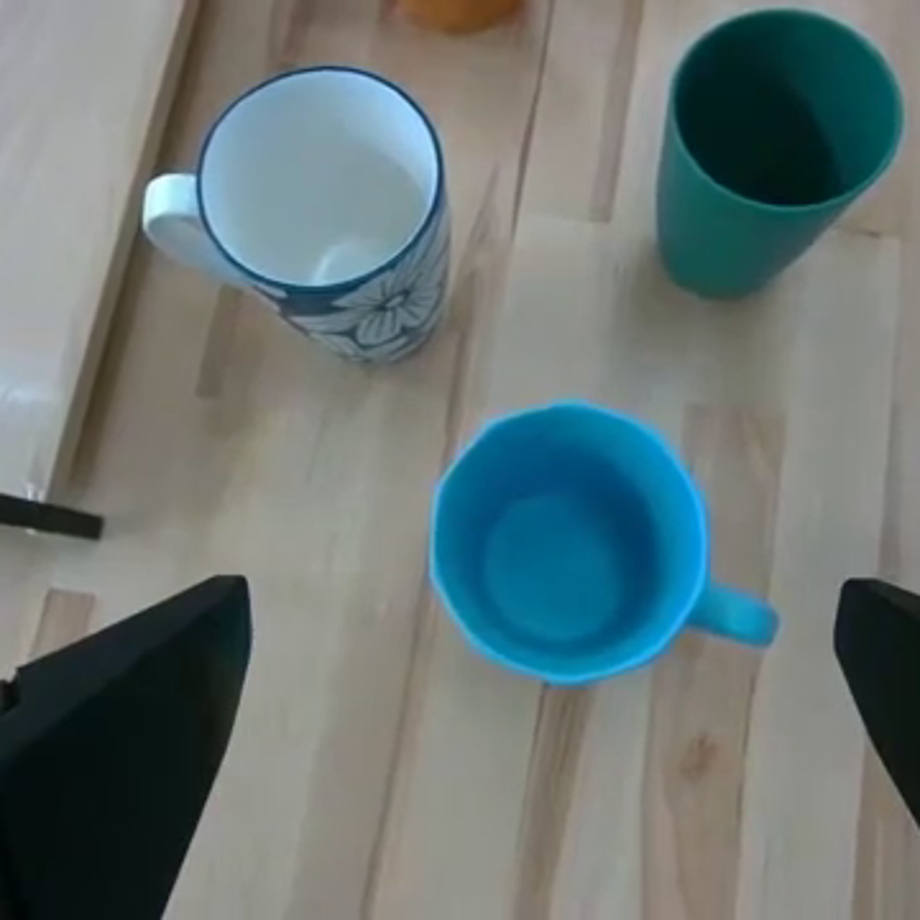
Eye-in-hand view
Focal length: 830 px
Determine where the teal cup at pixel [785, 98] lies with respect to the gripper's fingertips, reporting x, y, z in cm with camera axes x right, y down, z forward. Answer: 11.1, -16.1, 20.7
